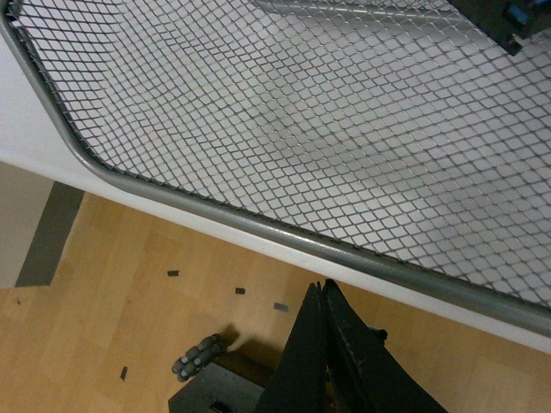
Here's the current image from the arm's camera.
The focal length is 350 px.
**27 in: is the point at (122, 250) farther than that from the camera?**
Yes.

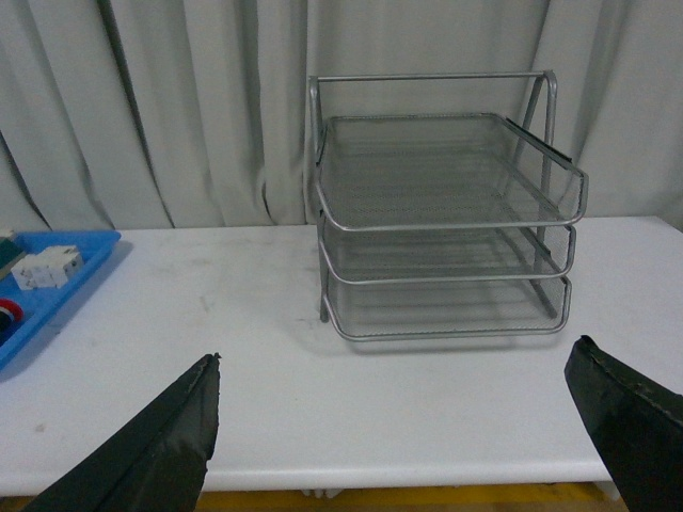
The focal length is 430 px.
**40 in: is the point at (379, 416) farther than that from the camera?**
No.

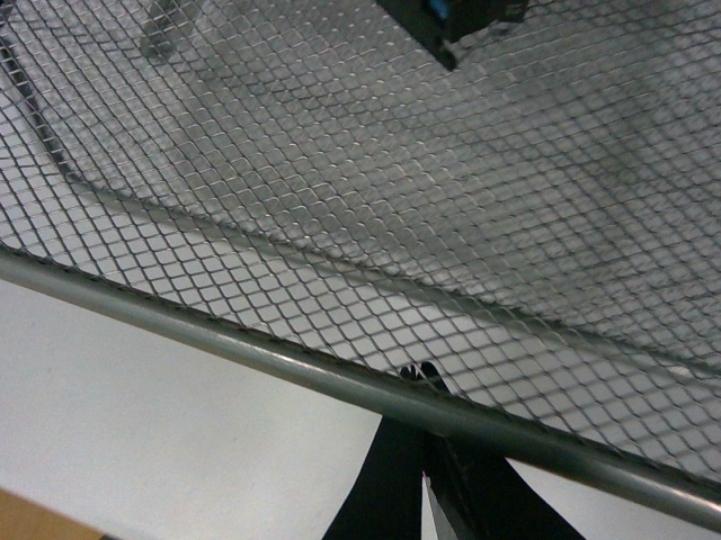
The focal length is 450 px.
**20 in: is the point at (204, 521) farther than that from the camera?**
No.

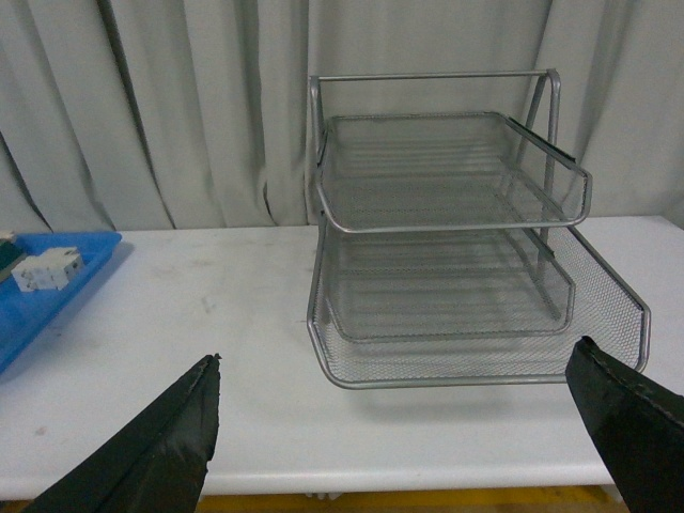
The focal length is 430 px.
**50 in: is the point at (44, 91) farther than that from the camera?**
No.

